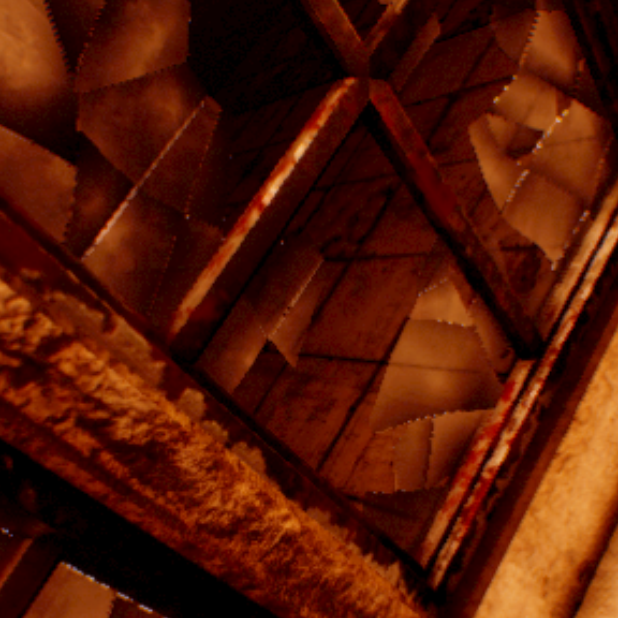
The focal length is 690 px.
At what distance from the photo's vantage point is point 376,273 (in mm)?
3119

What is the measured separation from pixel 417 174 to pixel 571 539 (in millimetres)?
870

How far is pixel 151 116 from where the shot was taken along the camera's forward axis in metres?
7.95

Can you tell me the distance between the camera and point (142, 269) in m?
5.02

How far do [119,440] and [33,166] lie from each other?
393 inches

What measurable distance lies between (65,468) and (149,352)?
0.19 m

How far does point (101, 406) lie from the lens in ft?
2.57

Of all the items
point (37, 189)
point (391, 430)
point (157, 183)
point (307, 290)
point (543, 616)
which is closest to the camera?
point (543, 616)

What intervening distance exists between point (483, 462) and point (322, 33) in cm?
84

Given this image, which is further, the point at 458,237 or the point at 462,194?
the point at 462,194

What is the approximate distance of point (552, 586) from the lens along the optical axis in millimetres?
1436

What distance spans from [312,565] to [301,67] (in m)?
5.19

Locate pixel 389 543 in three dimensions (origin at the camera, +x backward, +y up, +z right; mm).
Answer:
(-1216, -438, 150)

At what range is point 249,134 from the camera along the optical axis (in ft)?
17.9

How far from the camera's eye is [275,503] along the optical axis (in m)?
0.95

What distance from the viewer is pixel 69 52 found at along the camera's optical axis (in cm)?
850

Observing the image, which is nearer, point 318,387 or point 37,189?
point 318,387

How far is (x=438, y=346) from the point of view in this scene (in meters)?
2.54

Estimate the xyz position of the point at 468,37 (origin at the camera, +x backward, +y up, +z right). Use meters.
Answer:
(-4.15, 1.44, 0.87)

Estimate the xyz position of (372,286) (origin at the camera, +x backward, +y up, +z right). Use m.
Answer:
(-3.07, 0.07, 0.27)

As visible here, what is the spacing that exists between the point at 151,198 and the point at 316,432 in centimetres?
389

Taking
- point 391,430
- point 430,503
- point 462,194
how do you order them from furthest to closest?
point 462,194, point 391,430, point 430,503
